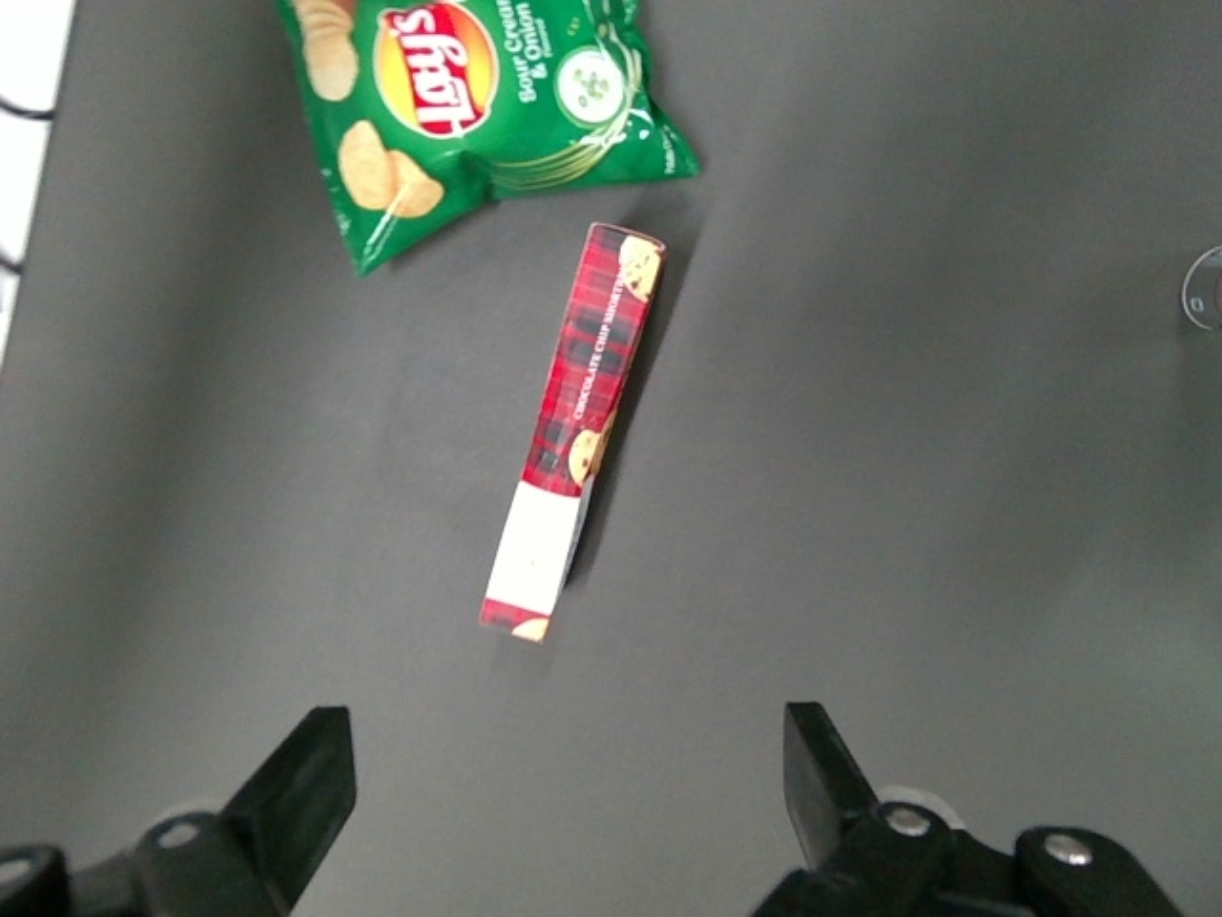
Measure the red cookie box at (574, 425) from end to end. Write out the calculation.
Physical size ≈ 23.6 cm
Edge pixels: (516, 634), (630, 230)
Size in the image = √((630 - 516)² + (634 - 230)²) = 420 px
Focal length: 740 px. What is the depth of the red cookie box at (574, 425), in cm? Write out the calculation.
Distance = focal length · physical size / size in the image = 740 · 23.6 / 420 = 41.6 cm
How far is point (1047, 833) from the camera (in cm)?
9.9
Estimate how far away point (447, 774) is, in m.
0.55
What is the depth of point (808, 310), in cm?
46.7
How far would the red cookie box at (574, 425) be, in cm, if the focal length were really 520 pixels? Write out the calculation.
Distance = focal length · physical size / size in the image = 520 · 23.6 / 420 = 29.2 cm
